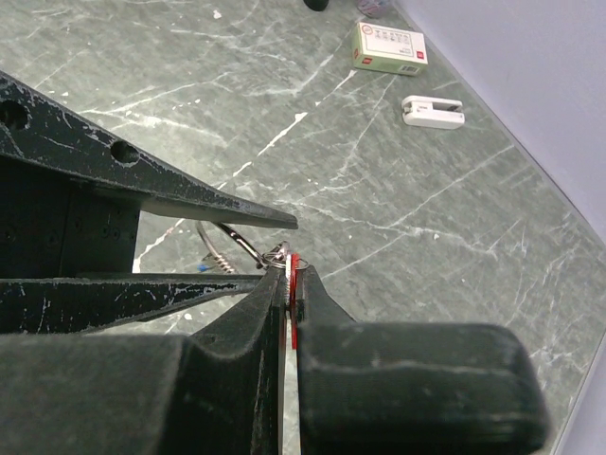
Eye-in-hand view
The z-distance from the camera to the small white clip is 21.9 inches.
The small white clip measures 1.7 inches across.
